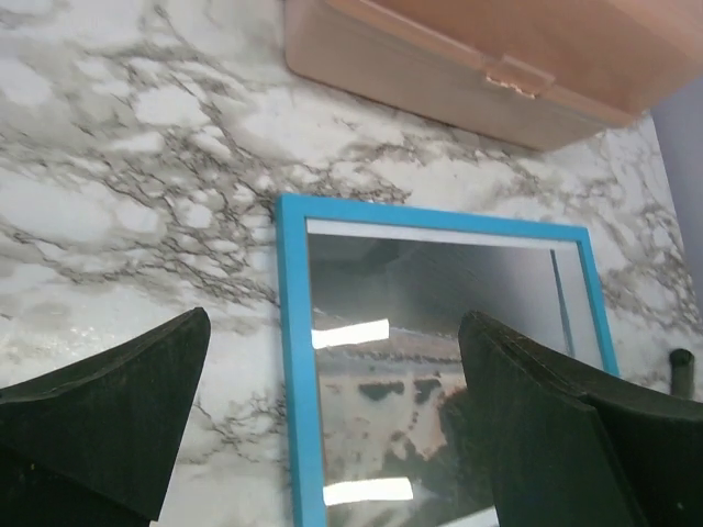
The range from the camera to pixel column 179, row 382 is twelve centimetres.
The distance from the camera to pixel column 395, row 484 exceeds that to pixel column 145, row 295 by six centimetres.
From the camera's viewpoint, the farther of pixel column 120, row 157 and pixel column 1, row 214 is pixel column 120, row 157.
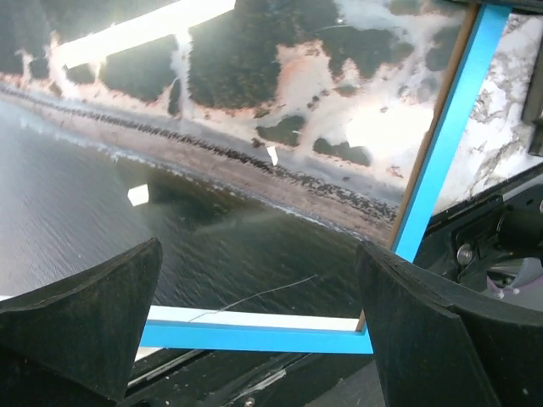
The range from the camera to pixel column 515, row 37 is forty-three centimetres.
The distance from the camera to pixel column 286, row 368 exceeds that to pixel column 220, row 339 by ten centimetres.
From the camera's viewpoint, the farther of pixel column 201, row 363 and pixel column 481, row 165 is pixel column 481, row 165.
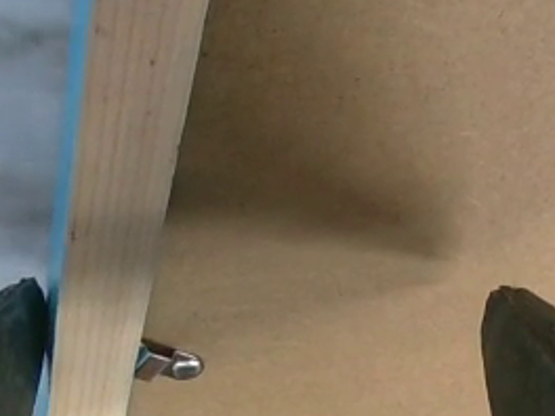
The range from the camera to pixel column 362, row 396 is nineteen centimetres.
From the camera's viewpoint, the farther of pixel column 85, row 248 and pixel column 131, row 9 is pixel column 85, row 248.
